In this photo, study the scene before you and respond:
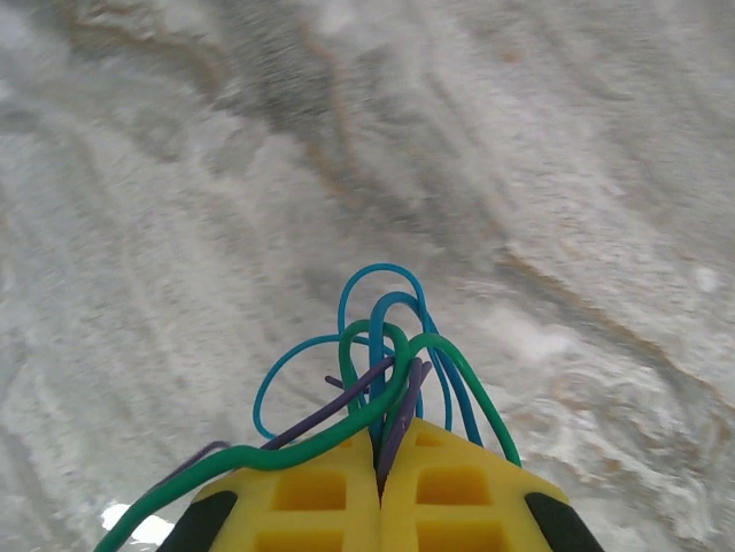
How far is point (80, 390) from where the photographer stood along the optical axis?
0.143m

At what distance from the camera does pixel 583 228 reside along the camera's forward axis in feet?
0.570

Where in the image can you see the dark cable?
(331, 407)

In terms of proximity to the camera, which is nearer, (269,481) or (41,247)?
(269,481)

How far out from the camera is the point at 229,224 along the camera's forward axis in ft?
0.500

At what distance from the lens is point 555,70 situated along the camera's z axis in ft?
0.574

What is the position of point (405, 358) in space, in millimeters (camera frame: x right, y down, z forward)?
(6, 15, 83)

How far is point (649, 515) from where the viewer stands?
17.2cm

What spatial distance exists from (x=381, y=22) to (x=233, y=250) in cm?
9.9

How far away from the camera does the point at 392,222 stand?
162 mm

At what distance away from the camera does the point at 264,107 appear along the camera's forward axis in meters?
0.156

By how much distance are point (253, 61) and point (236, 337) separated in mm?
96

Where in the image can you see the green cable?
(264,452)

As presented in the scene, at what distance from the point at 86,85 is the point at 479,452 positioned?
0.533 feet

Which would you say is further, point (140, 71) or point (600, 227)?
point (600, 227)

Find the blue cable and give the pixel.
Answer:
(381, 268)

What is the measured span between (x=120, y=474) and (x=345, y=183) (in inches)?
4.77

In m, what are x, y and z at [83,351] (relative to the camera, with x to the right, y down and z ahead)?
(-0.093, 0.024, 0.143)

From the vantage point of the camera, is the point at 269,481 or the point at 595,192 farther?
the point at 595,192

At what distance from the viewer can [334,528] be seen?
57 millimetres
